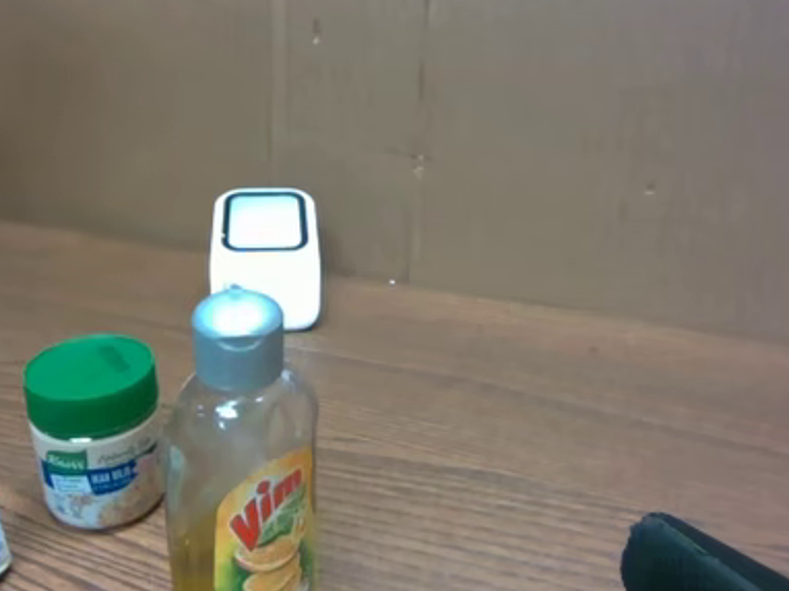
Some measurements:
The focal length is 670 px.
### the bottle near column 240, row 434 less than 10 inches from the end effector fingertips
Yes.

